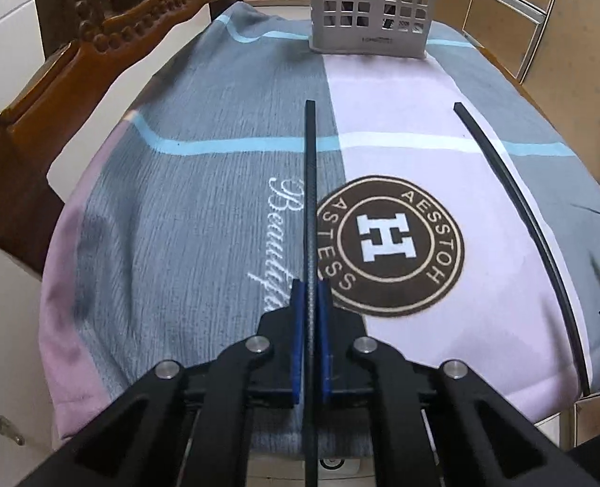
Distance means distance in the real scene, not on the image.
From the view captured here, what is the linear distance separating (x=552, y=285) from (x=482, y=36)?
101.2 cm

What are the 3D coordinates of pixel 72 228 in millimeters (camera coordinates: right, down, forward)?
(-107, -4, 105)

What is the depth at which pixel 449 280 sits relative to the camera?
128mm

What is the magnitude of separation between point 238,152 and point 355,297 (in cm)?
11.7

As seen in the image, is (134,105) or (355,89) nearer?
(134,105)

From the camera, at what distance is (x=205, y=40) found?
0.245m

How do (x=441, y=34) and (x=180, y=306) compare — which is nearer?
(x=180, y=306)

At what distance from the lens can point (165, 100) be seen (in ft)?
0.673

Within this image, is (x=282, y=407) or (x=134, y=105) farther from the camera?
(x=134, y=105)

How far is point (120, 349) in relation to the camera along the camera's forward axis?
0.109 m

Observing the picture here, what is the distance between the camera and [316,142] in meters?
0.184

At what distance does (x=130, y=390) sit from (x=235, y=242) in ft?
0.306

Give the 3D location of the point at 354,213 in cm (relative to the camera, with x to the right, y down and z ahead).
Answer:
(2.9, -1.6, 15.2)

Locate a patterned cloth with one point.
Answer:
(209,215)

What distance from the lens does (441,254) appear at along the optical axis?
0.446ft

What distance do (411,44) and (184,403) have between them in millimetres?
351

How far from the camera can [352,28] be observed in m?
0.236

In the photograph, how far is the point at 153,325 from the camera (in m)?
0.119
